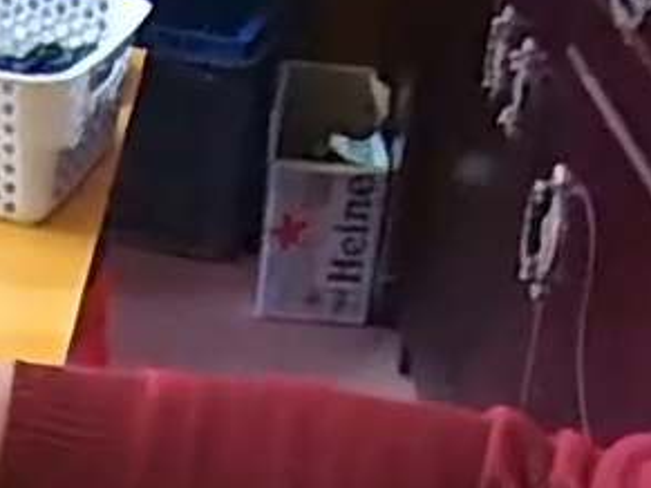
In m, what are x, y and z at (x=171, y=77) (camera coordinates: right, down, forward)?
(-0.218, -0.235, 1.817)

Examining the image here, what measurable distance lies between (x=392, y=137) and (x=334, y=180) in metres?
0.185

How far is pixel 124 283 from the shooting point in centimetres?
182.6

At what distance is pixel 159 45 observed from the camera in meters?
1.810

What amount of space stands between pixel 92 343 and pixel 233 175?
0.326 metres

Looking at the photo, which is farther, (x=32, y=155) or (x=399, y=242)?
(x=399, y=242)

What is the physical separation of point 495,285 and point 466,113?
0.265 m

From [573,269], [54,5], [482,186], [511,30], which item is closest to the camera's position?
[573,269]

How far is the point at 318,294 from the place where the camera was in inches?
68.94

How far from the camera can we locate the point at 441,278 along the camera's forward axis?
173.8cm

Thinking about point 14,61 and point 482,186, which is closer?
point 14,61

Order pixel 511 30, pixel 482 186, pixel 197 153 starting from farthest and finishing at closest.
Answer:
pixel 197 153 > pixel 482 186 > pixel 511 30

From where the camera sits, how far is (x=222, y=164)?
1.874 meters

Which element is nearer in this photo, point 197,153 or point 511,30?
point 511,30

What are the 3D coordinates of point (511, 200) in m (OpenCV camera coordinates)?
(0.239, -0.057, 1.685)

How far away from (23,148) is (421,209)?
0.904 meters

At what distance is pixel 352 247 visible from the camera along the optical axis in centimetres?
173.5

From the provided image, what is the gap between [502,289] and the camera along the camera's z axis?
1763mm

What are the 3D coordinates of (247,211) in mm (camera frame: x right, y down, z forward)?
(-115, -48, 1903)

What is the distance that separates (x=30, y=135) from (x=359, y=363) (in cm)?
104.1

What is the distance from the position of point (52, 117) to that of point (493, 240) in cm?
94.8

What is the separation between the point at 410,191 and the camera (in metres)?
1.685

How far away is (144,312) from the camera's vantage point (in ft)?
6.010
